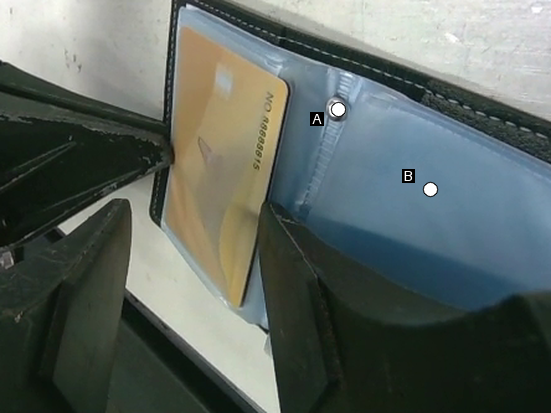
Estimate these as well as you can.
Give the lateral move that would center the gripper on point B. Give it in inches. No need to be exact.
2 in to the right
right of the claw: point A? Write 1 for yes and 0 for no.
1
